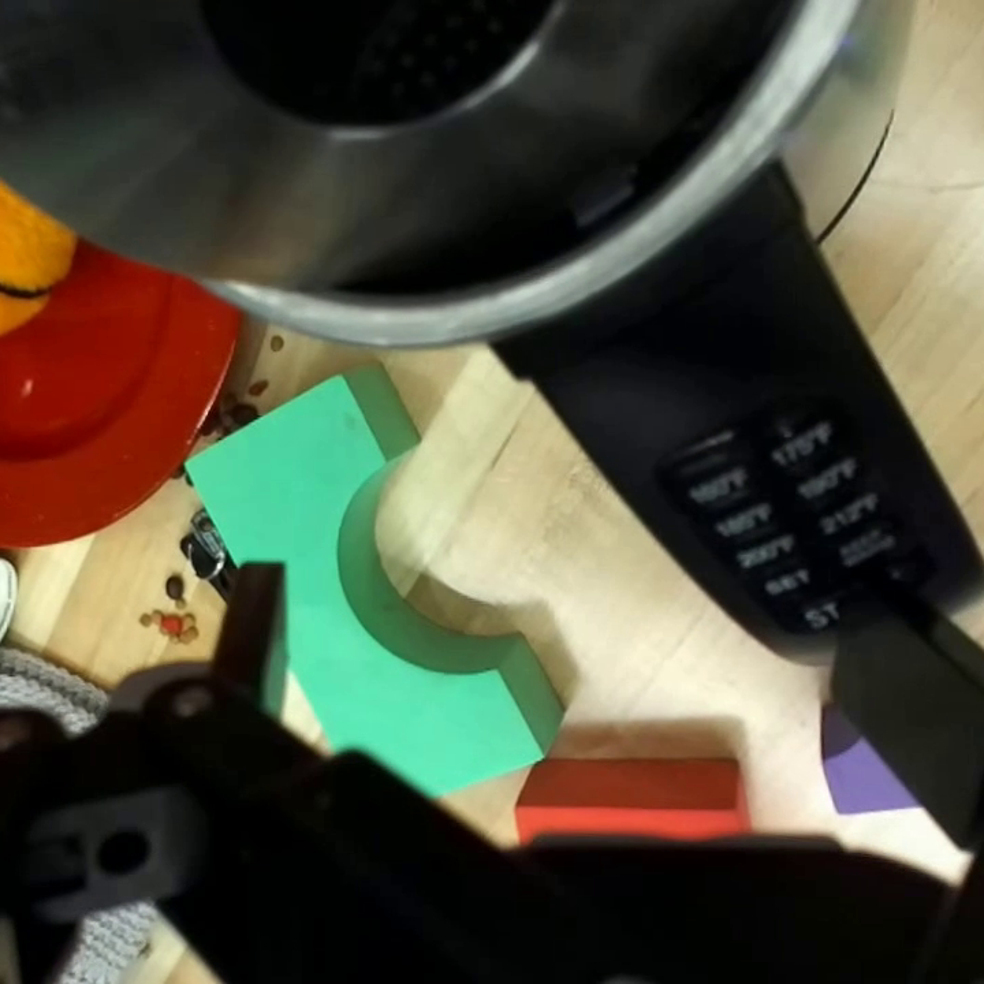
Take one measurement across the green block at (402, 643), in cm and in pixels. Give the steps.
Physical span ≈ 15.2 cm
Endpoints: (278, 408), (476, 781)
Span in pixels = √((476 − 278)² + (781 − 408)²) = 422 px
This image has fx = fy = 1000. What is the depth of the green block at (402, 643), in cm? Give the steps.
Depth = focal length × physical span / span in pixels = 1000 × 15.2 / 422 = 36.0 cm
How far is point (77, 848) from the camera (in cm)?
10.9
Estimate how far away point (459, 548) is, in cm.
38.5
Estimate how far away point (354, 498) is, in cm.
35.6
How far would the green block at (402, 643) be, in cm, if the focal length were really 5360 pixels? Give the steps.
Depth = focal length × physical span / span in pixels = 5360 × 15.2 / 422 = 193.1 cm
